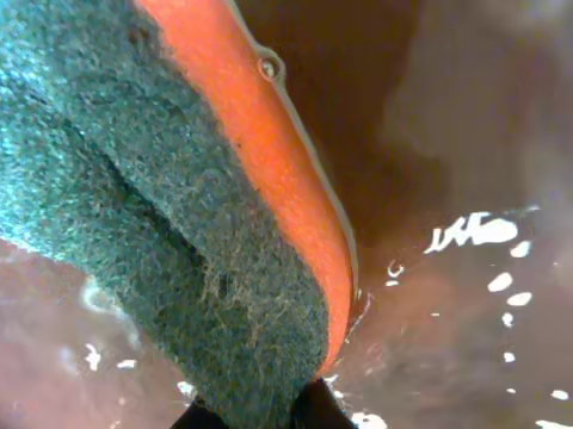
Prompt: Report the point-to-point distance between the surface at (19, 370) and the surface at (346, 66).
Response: 11.0 centimetres

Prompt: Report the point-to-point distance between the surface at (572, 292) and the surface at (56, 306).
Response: 11.5 centimetres

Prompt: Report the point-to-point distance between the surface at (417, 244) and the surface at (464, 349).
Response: 3.1 centimetres

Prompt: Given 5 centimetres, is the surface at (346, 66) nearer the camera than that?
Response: No

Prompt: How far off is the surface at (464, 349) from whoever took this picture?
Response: 9.3 centimetres

